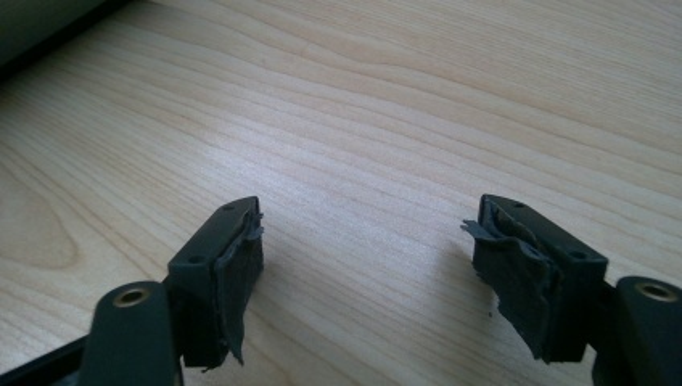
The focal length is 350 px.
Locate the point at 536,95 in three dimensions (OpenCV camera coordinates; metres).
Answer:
(0.081, -0.040, 0.144)

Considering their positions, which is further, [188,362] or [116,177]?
[116,177]

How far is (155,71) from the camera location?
0.492ft

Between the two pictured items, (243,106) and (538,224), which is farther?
(243,106)

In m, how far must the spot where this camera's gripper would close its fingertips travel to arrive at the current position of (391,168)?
0.02

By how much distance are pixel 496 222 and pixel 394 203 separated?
0.04m

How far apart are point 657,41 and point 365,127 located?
14.7cm

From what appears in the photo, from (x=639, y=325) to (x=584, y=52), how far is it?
151mm

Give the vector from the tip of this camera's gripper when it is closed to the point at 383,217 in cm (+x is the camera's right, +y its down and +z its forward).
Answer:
(0.5, 0.2, 0.3)

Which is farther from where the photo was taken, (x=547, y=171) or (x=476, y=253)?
(x=547, y=171)

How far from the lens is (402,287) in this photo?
10.4 cm

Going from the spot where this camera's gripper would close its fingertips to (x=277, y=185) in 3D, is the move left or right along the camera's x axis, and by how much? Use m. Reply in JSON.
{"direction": "left", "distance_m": 0.031}

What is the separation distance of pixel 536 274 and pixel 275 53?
0.14 m

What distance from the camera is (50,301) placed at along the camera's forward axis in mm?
100

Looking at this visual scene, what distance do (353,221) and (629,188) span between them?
9.9 cm

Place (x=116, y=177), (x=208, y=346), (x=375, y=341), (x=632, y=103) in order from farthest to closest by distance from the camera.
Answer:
(x=632, y=103) → (x=116, y=177) → (x=375, y=341) → (x=208, y=346)

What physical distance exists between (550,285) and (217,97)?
13.1 cm

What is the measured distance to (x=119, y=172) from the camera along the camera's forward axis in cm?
12.3

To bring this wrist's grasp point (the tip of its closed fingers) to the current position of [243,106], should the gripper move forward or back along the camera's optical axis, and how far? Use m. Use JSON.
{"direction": "forward", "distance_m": 0.027}

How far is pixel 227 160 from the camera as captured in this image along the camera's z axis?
12.6 cm

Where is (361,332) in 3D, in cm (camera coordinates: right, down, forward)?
(0.6, 3.9, 9.7)

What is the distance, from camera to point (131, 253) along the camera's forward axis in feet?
0.35

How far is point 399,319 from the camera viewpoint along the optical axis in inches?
3.90

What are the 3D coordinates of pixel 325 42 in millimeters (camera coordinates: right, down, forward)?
(-7, -69, 160)

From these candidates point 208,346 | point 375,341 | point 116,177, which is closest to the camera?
point 208,346

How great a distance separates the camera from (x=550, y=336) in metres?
0.07

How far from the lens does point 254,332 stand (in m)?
0.10
